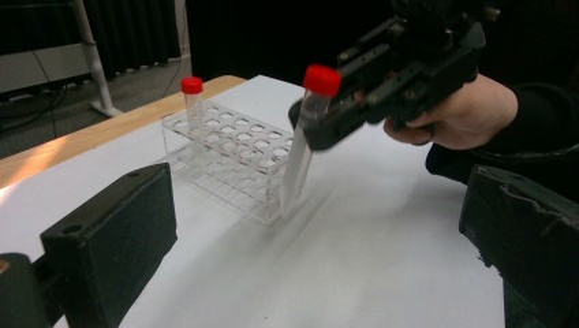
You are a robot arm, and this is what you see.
The distance from the camera to the red cap located at (x=322, y=79) is 6.7 in.
The red cap located at (x=322, y=79) has a width of 0.8 in.
